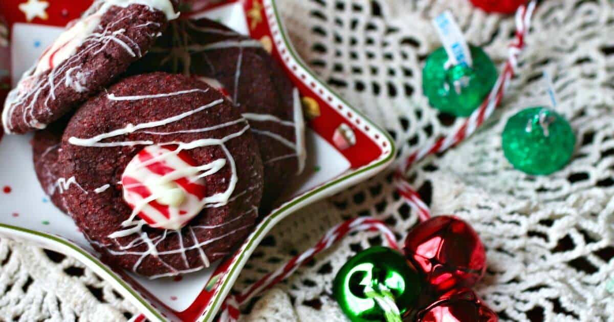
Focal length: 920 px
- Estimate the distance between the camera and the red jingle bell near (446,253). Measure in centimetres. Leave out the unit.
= 27.8
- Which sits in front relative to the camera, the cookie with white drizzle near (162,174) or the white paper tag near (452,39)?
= cookie with white drizzle
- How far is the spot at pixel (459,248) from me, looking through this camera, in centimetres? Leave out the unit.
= 27.9
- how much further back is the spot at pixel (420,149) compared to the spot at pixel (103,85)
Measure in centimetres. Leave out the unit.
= 6.5
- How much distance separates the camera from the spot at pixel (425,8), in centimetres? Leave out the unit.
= 35.3
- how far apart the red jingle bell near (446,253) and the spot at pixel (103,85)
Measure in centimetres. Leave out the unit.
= 11.4
